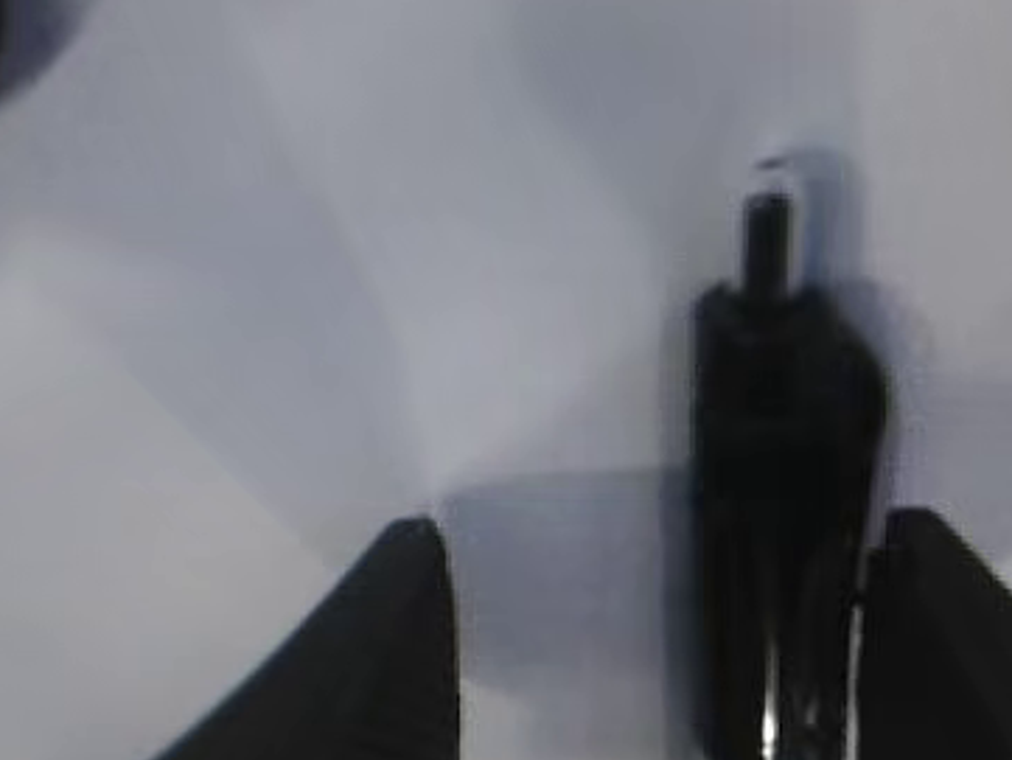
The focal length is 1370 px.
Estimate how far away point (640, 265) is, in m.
0.11
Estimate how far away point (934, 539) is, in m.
0.11
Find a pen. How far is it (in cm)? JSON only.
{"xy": [786, 402], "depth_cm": 10.9}
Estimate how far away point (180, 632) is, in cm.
12.6
